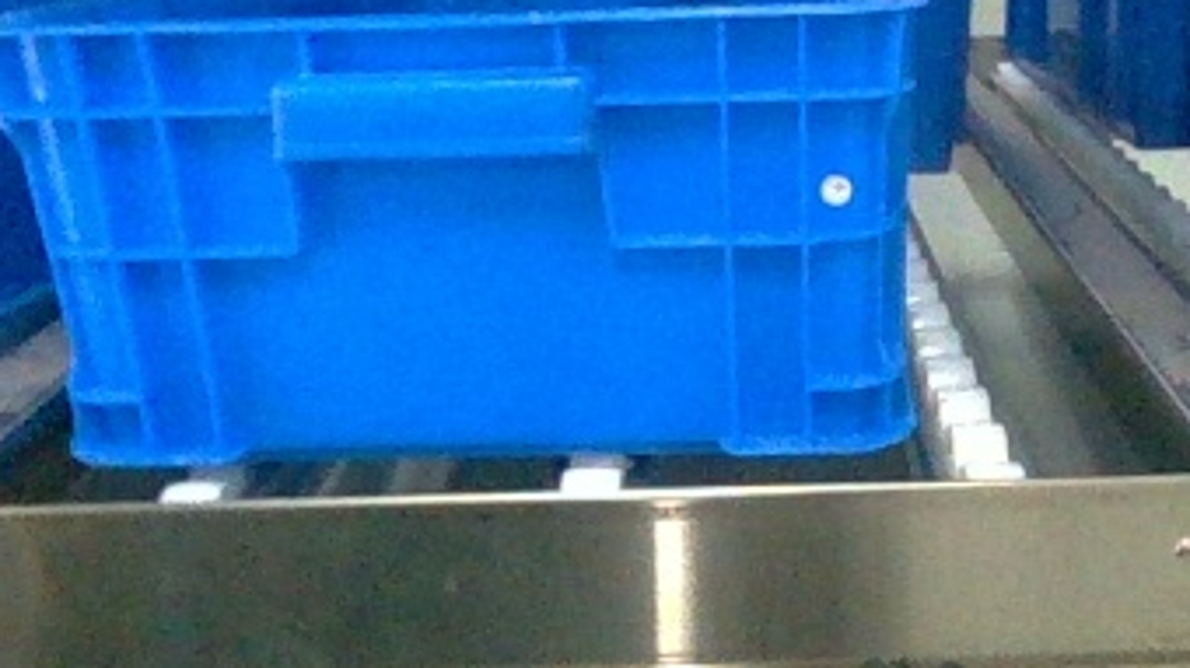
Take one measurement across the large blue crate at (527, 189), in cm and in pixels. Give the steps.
True size ≈ 29.7 cm
Opposite edges: (36, 199), (904, 183)
Size in pixels = √((904 − 36)² + (199 − 183)²) = 868 px
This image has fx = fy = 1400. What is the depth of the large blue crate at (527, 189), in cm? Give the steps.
Depth = focal length × true size / size in pixels = 1400 × 29.7 / 868 = 47.9 cm
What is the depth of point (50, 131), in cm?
46.1
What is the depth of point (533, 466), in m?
0.525
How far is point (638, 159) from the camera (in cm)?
46.3
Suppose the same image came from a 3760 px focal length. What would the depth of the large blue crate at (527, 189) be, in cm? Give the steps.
Depth = focal length × true size / size in pixels = 3760 × 29.7 / 868 = 128.7 cm
